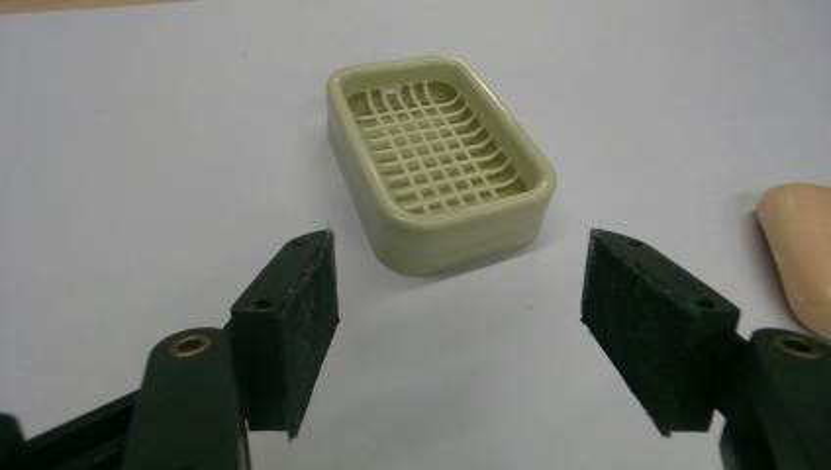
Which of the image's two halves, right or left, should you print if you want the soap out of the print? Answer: left
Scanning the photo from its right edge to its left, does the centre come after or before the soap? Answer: after
